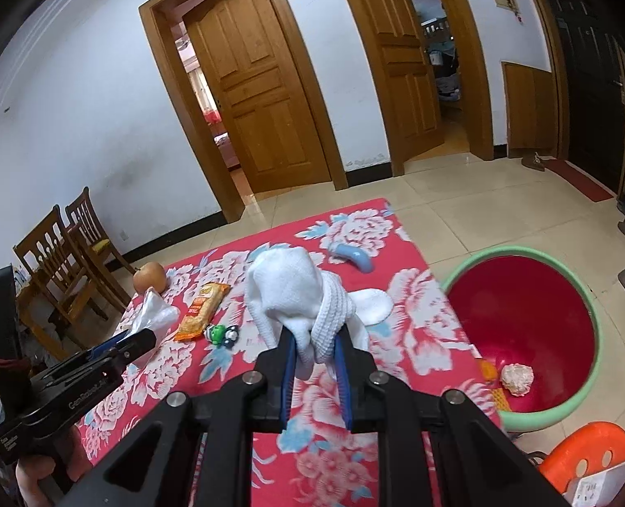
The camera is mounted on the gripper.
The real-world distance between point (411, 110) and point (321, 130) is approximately 3.0 ft.
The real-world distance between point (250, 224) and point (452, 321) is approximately 5.7 ft.
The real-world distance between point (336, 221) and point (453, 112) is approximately 11.5 ft.
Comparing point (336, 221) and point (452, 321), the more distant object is point (336, 221).
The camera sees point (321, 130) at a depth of 5.2 ft.
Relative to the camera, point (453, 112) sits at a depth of 8.8 ft.
